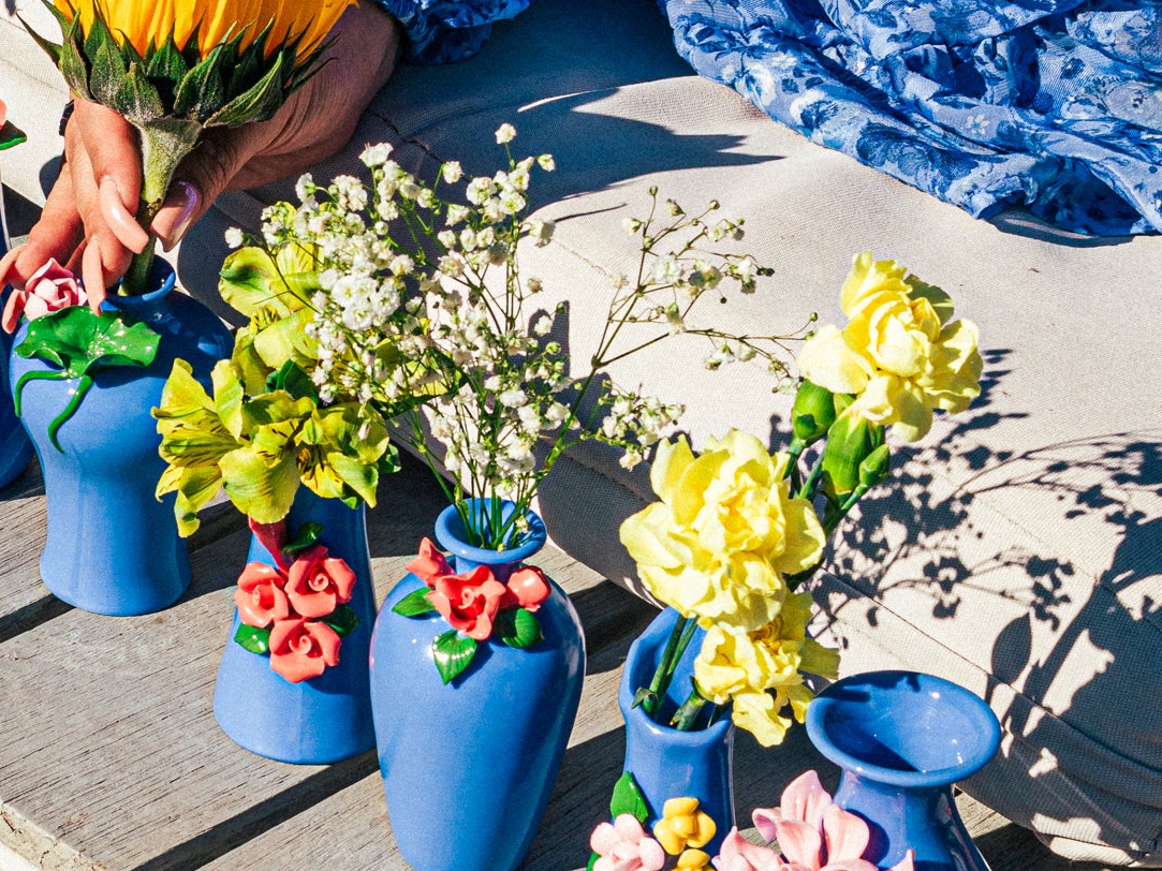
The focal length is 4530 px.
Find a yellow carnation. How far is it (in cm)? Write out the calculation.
Location: (721, 532)
Endpoints: (677, 432), (759, 625)
Span in the image = sqrt((759 - 677)^2 + (625 - 432)^2) = 210 px
Real span: about 5.5 cm
Depth = focal length * real span / span in the image = 4530 * 5.5 / 210 = 118.6 cm
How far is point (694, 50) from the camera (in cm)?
156.8
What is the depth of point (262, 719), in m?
1.333
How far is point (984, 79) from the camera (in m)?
1.555
